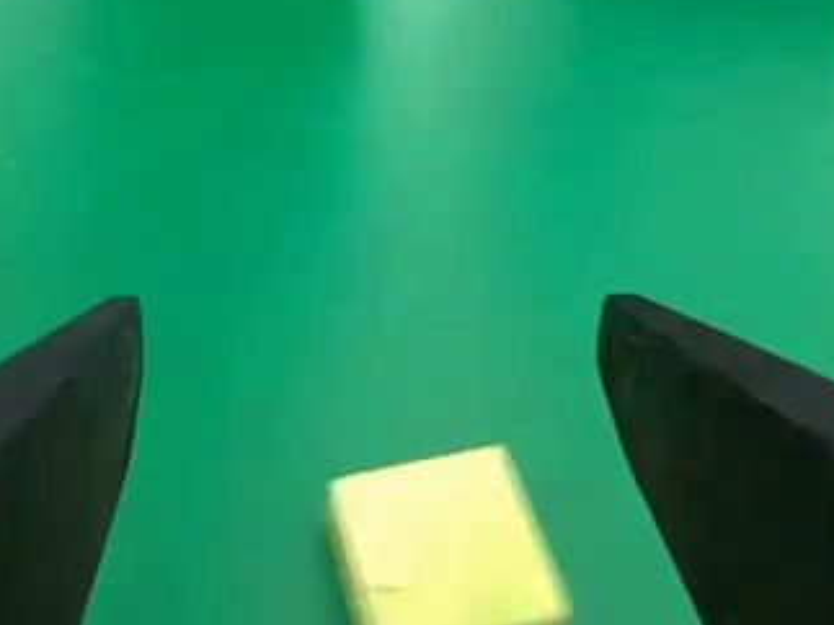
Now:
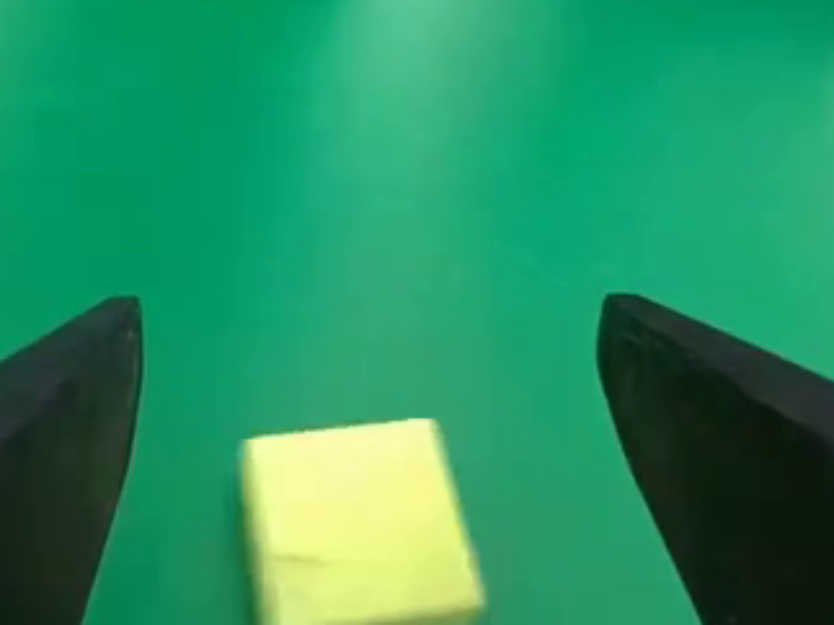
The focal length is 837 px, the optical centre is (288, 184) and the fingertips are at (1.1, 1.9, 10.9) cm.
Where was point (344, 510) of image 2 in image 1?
[428, 539]
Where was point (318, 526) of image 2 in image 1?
[403, 557]
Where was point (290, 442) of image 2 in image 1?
[372, 479]
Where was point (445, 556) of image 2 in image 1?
[527, 575]
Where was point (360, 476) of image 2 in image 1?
[439, 506]
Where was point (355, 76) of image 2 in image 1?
[380, 120]
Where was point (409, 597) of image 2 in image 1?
[496, 616]
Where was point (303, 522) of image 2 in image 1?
[389, 555]
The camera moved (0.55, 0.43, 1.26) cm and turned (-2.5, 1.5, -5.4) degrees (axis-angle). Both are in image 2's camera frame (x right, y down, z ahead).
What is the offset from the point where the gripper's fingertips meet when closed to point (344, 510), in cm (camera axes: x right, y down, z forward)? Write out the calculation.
Match in image 1: (428, 539)
Lens distortion: small
With the camera's turn undone = (428, 539) rotated by (2.5, -1.5, 5.4) degrees = (372, 506)
Shift in x = 372 - 344 = 28 px
Pixels from centre = 372 - 288 = 84 px
Depth = (focal length * move right - pixels from centre * move ahead) / shift = (837 * 0.55 - 84 * 1.26) / 28 = (460.35 - 105.84) / 28 = 354.51 / 28 = 12.7 cm
Right of the camera = (x - centre x) * depth / focal length = (344 - 288) * 12.7 / 837 = 0.8 cm
Down from the camera = (y - centre y) * depth / focal length = (510 - 184) * 12.7 / 837 = 4.9 cm
Offset = (right, down, depth) - fingertips = (0.8, 4.9, 12.7) - (1.1, 1.9, 10.9) = (-0.3, 3.0, 1.8) cm
Would closing now pinch that exact spot? no
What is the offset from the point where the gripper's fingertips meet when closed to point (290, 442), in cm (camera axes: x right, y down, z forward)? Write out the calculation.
Match in image 1: (372, 479)
Lens distortion: small
With the camera's turn undone = (372, 479) rotated by (2.5, -1.5, 5.4) degrees = (323, 444)
Shift in x = 323 - 290 = 33 px
Pixels from centre = 323 - 288 = 35 px
Depth = (focal length * move right - pixels from centre * move ahead) / shift = (837 * 0.55 - 35 * 1.26) / 33 = (460.35 - 44.1) / 33 = 416.25 / 33 = 12.6 cm
Right of the camera = (x - centre x) * depth / focal length = (290 - 288) * 12.6 / 837 = 0.0 cm
Down from the camera = (y - centre y) * depth / focal length = (442 - 184) * 12.6 / 837 = 3.9 cm
Offset = (right, down, depth) - fingertips = (0.0, 3.9, 12.6) - (1.1, 1.9, 10.9) = (-1.1, 2.0, 1.7) cm
Would closing now pinch that exact spot? no
